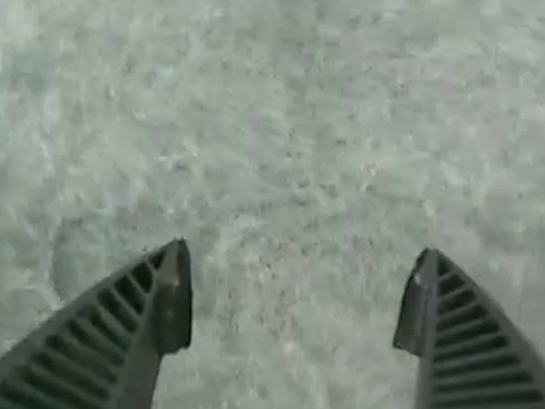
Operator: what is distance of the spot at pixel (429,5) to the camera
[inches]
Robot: about 11.4 inches
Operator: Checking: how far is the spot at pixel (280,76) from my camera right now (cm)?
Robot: about 28.0 centimeters
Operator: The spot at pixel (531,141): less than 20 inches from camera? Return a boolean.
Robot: true
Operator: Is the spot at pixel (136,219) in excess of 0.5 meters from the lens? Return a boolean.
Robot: false
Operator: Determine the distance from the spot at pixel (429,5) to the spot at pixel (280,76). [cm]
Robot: about 7.0 centimeters
